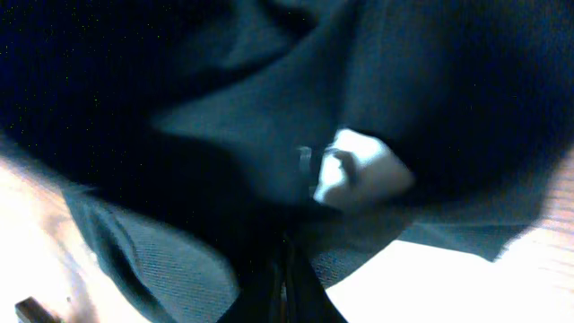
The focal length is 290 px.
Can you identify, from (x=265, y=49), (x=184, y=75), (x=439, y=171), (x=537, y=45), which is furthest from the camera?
(x=184, y=75)

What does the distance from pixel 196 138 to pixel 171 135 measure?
0.017 meters

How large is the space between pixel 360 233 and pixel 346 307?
0.055 meters

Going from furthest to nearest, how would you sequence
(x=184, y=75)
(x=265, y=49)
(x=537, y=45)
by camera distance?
1. (x=184, y=75)
2. (x=265, y=49)
3. (x=537, y=45)

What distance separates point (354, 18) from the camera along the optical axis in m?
0.114

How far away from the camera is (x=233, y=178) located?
0.146m

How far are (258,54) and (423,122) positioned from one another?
0.078 metres

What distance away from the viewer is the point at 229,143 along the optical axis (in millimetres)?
148

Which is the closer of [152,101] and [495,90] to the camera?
[495,90]

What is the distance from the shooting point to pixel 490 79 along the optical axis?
0.325 feet

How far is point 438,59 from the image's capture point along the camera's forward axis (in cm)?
10.4

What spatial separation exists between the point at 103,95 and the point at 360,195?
15.6cm

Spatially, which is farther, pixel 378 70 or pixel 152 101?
pixel 152 101

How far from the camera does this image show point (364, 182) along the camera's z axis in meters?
0.121

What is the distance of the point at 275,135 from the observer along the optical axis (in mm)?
139

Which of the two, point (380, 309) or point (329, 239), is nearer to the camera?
point (329, 239)

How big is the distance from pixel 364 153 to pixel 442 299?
0.243 ft

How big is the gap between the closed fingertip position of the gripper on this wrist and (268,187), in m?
0.051

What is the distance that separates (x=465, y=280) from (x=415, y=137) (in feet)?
0.211

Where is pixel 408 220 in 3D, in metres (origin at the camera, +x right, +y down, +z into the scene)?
(0.050, 0.024, 0.117)

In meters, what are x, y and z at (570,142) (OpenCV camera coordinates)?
(0.094, -0.006, 0.095)

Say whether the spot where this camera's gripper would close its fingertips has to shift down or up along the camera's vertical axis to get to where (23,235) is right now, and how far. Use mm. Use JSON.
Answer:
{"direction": "down", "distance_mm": 74}

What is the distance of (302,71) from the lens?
0.126 m

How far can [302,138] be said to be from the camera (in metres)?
0.135

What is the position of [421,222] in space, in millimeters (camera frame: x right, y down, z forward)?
(55, 25, 116)

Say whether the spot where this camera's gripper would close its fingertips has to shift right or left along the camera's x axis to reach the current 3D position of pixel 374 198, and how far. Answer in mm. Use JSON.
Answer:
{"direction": "right", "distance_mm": 37}

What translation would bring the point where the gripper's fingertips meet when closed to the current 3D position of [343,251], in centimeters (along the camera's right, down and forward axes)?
(2.5, 0.4, 2.7)
